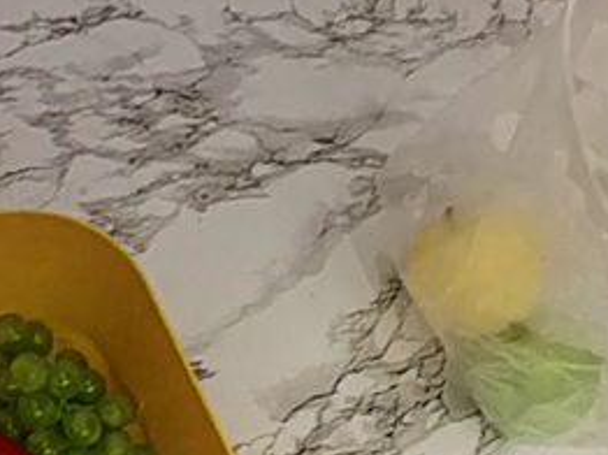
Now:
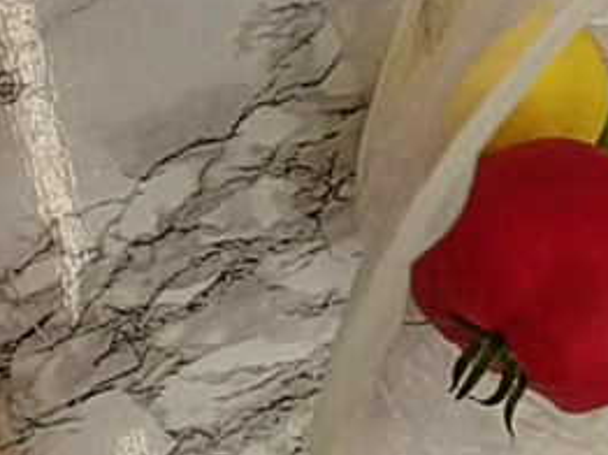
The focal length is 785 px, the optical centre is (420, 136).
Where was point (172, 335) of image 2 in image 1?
out of view
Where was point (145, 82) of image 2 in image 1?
[277, 364]
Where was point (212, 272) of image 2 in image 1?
out of view
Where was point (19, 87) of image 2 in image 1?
[203, 371]
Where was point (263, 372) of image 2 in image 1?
out of view
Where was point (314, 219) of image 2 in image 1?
[390, 437]
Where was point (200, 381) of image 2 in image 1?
out of view
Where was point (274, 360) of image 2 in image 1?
out of view
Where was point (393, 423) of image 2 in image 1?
out of view
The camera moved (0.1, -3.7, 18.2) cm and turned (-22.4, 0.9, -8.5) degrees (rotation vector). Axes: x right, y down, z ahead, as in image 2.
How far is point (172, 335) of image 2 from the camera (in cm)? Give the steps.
In image 1: out of view, so can't triangulate
Depth by eye: about 24.7 cm
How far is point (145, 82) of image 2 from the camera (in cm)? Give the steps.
In image 1: (277, 364)
Lens distortion: too large to triangulate
Depth by eye: about 25.5 cm
